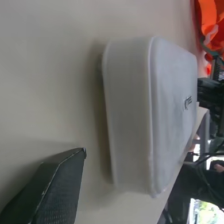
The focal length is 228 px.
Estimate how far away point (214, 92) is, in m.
0.335
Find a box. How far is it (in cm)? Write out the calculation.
Position in the image: (148, 110)
Edges: (147, 37), (158, 195)
Span in pixels = sqrt((158 - 147)^2 + (195 - 37)^2) = 158 px
Physical span ≈ 7.7 cm
Distance from the camera = focal length * physical span / span in pixels = 228 * 7.7 / 158 = 11.1 cm
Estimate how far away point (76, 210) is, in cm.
8.3
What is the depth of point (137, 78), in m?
0.101
